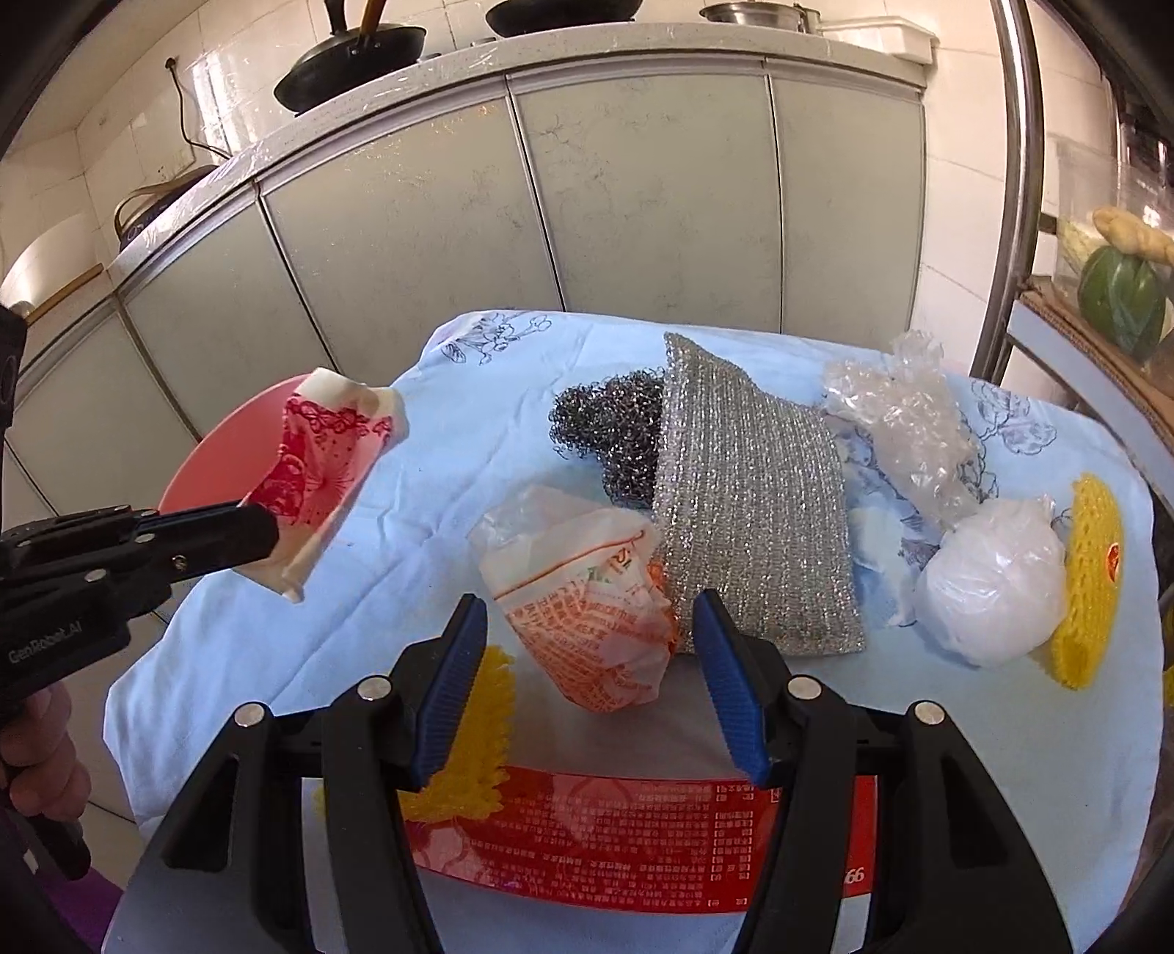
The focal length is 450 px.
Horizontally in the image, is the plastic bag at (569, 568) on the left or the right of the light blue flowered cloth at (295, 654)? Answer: Right
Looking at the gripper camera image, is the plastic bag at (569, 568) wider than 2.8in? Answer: No
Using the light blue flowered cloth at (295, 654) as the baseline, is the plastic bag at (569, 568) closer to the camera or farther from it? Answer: Closer
